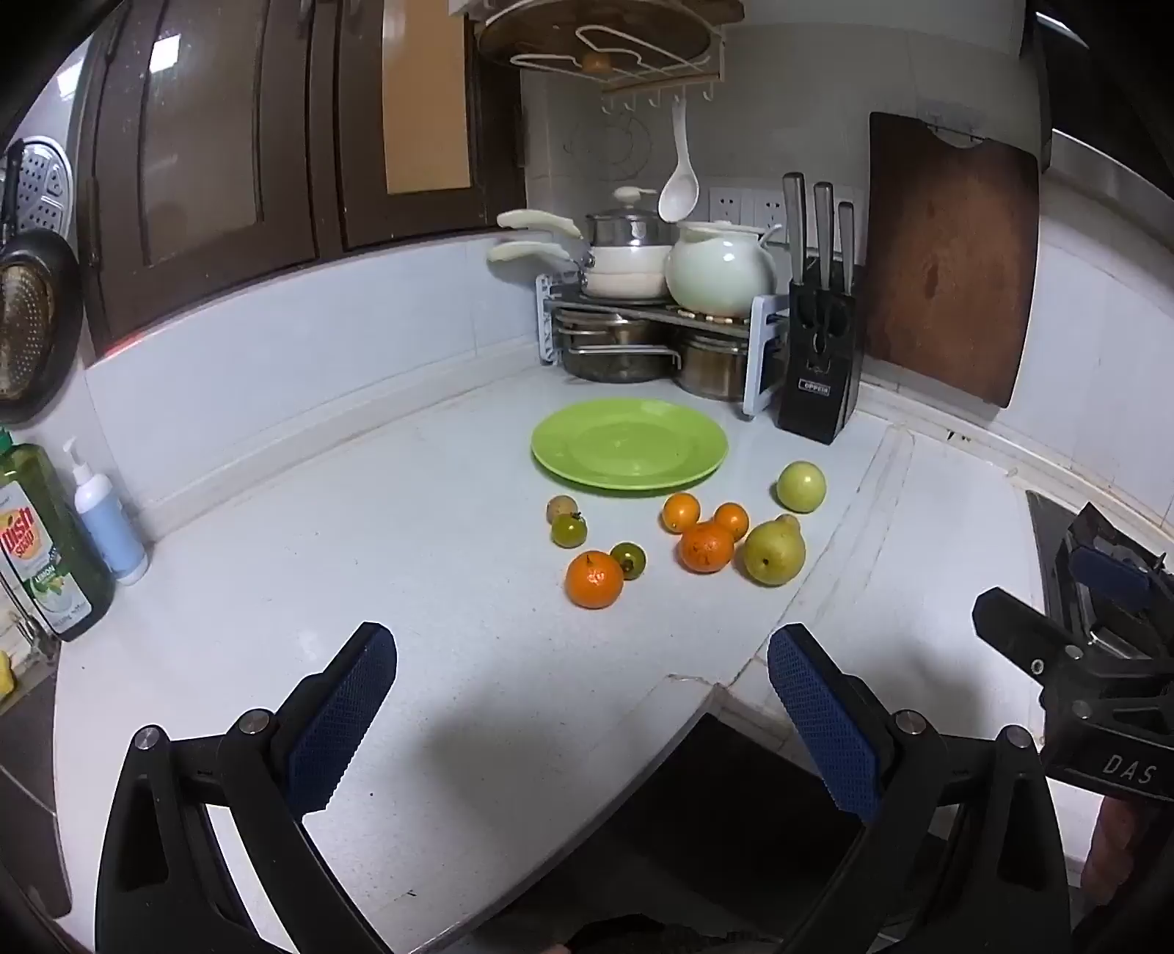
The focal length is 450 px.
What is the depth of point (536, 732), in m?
0.240
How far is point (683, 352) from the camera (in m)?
0.645
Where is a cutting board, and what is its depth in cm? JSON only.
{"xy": [935, 263], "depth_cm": 41.4}
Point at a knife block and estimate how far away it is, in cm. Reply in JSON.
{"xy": [821, 385], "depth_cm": 49.8}
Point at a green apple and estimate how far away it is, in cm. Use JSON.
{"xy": [772, 551], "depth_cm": 30.9}
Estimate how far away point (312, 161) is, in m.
0.421
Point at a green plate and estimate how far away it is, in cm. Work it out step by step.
Position in the image: (613, 442)
Opposite edges: (531, 444), (727, 444)
Size in pixels = 727 − 531 = 196 px
Physical size ≈ 22.0 cm
Distance = focal length × physical size / size in pixels = 450 × 22.0 / 196 = 50.5 cm
